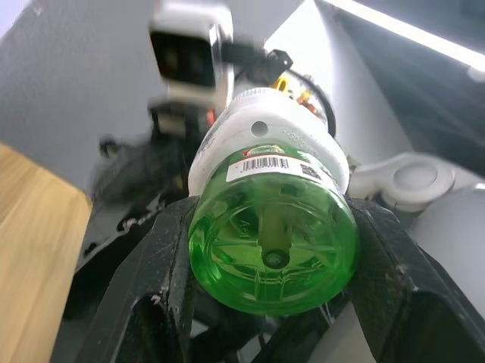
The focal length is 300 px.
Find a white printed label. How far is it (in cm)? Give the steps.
Location: (260, 164)
Edges: (229, 165), (330, 176)
Span in the image = sqrt((330 - 229)**2 + (176 - 165)**2) = 102 px
Physical span ~ 2.7 cm
Distance = focal length * physical span / span in the image = 300 * 2.7 / 102 = 7.9 cm
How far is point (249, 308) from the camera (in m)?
0.08
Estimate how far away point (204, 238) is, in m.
0.08
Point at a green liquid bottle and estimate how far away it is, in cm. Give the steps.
Location: (273, 237)
Edges: (189, 229), (356, 229)
Span in the image = 356 - 189 = 167 px
Physical span ~ 4.1 cm
Distance = focal length * physical span / span in the image = 300 * 4.1 / 167 = 7.4 cm
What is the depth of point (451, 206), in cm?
25.8
